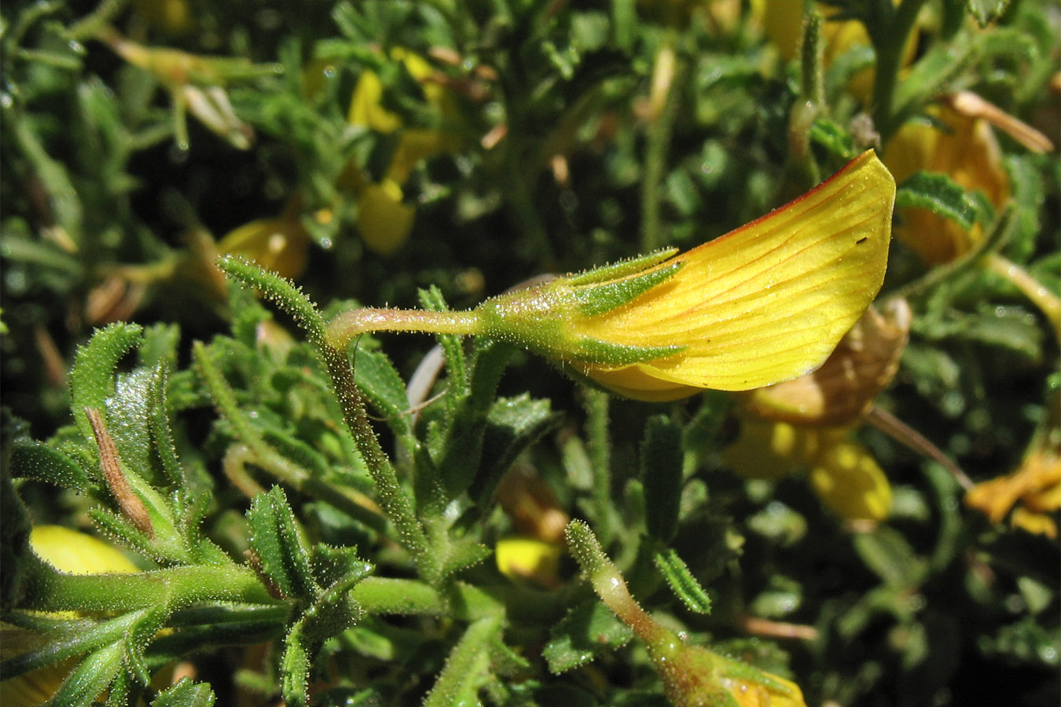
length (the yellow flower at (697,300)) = 0.9 inches
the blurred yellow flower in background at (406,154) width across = 0.3 inches
